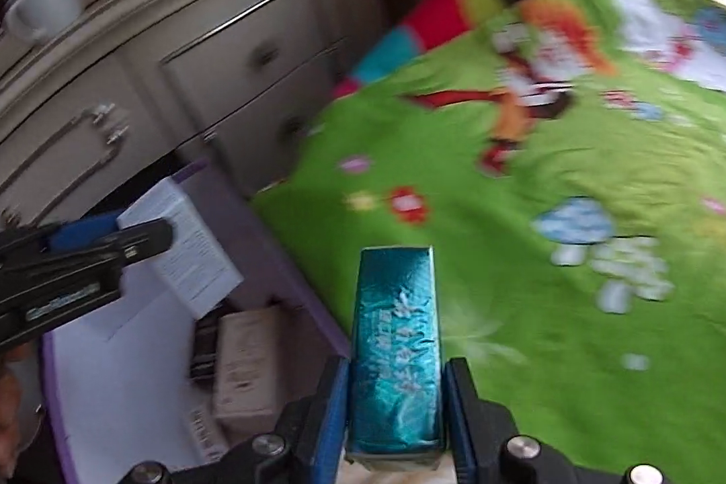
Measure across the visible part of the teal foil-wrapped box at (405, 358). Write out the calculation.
True size ≈ 2.5 cm
Edge pixels: (353, 358), (440, 358)
Size in the image = 440 - 353 = 87 px
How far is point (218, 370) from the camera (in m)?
0.311
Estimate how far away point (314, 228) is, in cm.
27.5
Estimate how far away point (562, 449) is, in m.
0.182
